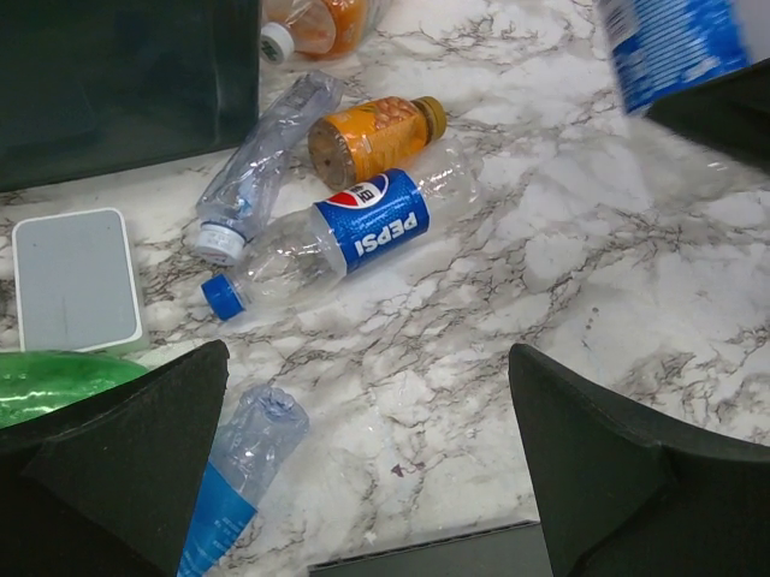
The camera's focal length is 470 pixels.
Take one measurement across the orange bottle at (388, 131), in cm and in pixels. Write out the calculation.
True size ≈ 12.3 cm
Edge pixels: (310, 161), (443, 110)
Size in pixels = √((443 − 310)² + (161 − 110)²) = 142 px
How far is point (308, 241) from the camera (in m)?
0.334
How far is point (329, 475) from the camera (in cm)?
32.0
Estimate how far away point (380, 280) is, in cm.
38.3
